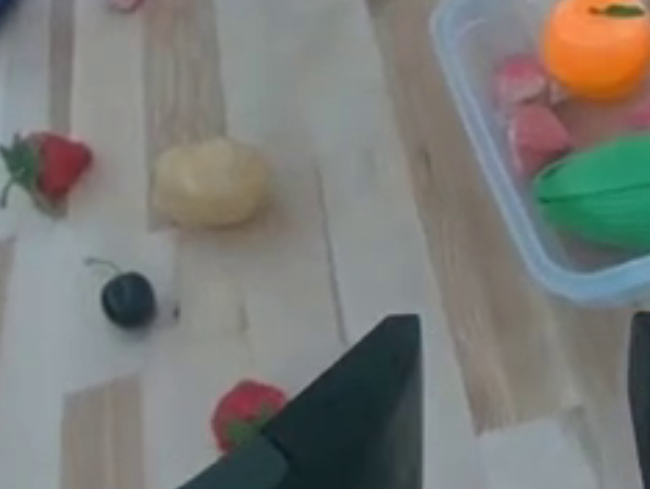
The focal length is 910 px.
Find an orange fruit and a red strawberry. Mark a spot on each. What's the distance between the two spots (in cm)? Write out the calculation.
Orange fruit: pixel (595, 48), depth ≈ 39.9 cm
Red strawberry: pixel (45, 159), depth ≈ 45.8 cm
Gap across the image ≈ 27.4 cm
Depth gap = 45.8 − 39.9 = 5.9 cm
Straight-line distance = √(gap across the image² + depth gap²) = √(27.4² + 5.9²) = 28.0 cm
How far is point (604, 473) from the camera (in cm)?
33.9
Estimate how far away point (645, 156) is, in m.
0.361
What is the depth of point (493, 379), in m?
0.370
